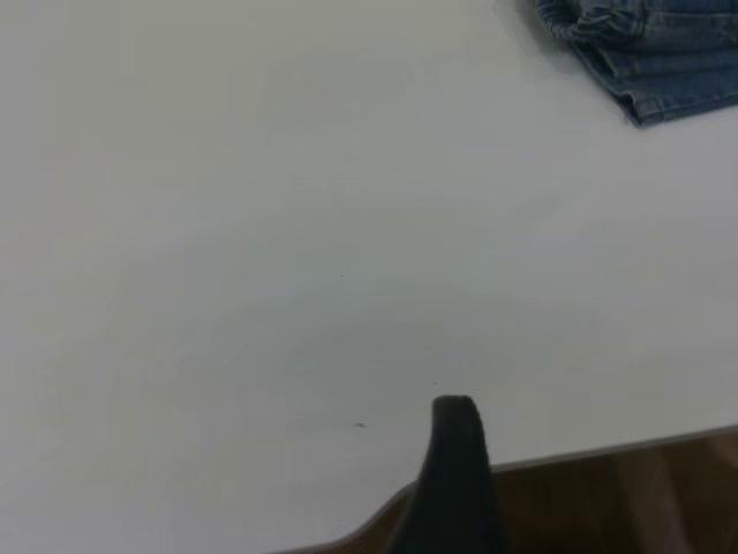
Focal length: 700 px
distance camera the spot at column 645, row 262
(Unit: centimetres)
42.0
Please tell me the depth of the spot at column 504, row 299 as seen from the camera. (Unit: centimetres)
41.7
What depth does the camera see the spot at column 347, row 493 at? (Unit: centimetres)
37.3
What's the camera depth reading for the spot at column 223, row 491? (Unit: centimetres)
37.6
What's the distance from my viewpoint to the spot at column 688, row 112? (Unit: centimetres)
46.0
